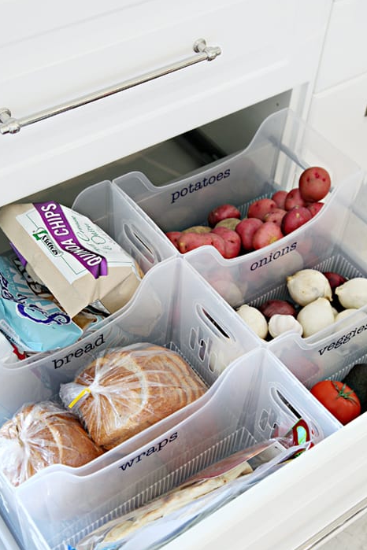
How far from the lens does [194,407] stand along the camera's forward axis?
0.84 meters

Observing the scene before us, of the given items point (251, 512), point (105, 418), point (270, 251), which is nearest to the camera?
point (251, 512)

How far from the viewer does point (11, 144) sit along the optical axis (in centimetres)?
81

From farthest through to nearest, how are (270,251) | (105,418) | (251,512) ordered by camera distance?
(270,251) → (105,418) → (251,512)

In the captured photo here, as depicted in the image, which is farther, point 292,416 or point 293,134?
point 293,134

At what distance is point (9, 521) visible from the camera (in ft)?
2.85

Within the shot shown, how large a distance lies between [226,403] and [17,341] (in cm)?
28

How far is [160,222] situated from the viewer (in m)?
1.16

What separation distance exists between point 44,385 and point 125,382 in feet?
0.41

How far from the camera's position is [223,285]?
1.03m

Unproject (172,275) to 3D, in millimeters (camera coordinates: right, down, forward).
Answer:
(-16, 0, 967)

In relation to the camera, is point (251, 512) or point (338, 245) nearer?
point (251, 512)

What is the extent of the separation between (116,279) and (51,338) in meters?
0.12

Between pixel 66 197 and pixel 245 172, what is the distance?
1.09ft

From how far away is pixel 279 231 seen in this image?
3.50 ft

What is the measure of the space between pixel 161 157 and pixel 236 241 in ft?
1.23

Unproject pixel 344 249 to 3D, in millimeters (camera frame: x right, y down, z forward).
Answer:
(266, -42, 1139)

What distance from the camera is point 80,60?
80 centimetres

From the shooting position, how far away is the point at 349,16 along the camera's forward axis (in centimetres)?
105

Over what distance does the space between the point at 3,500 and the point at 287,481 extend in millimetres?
344

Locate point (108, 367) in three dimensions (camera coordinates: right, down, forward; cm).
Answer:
(-10, 12, 89)

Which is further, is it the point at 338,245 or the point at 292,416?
the point at 338,245

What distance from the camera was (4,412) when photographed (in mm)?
903
